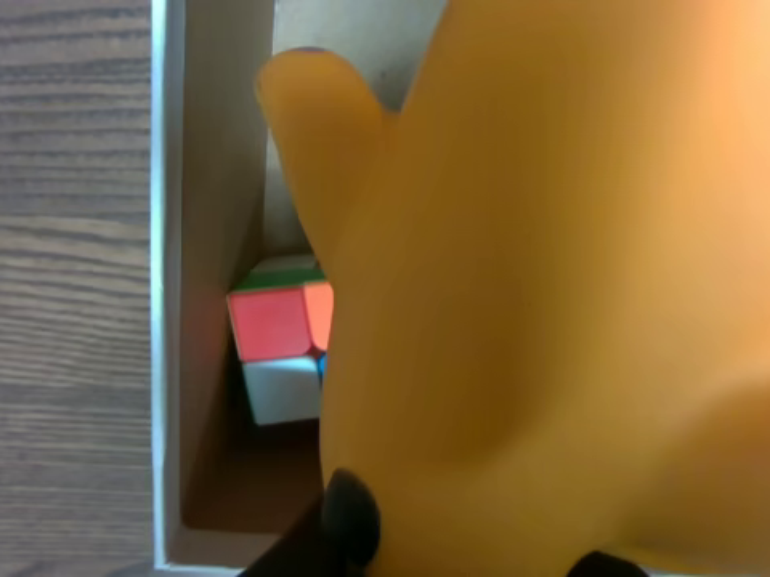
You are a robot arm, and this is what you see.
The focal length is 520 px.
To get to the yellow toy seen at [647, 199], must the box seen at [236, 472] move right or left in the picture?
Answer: Right.
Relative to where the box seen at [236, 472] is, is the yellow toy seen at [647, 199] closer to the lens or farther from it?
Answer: Closer.
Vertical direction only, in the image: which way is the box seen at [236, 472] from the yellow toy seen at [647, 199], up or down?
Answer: Down.
